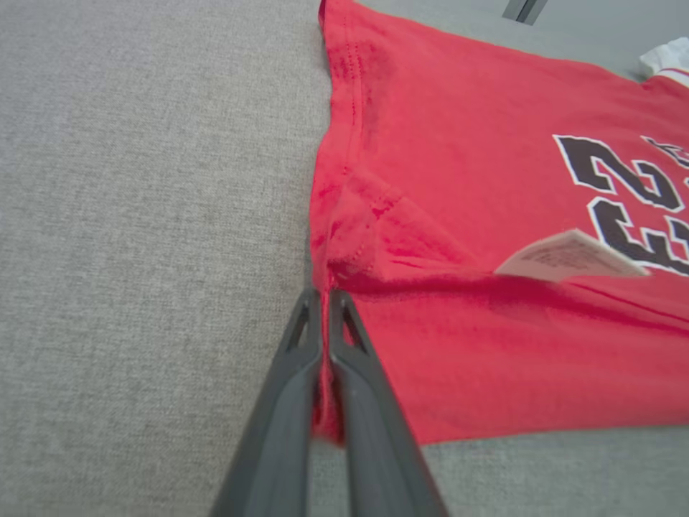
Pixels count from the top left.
Question: Determine whether the spot at pixel (438, 217) is positioned farther from the camera than the spot at pixel (488, 84).
[A] No
[B] Yes
Answer: [A] No

Question: For this image, determine the depth of the spot at pixel (3, 385).
[A] 3 centimetres
[B] 2 centimetres
[C] 10 centimetres
[D] 6 centimetres
Answer: [C] 10 centimetres

Question: The spot at pixel (186, 429) further away than the spot at pixel (682, 256)?
[A] Yes
[B] No
Answer: [B] No

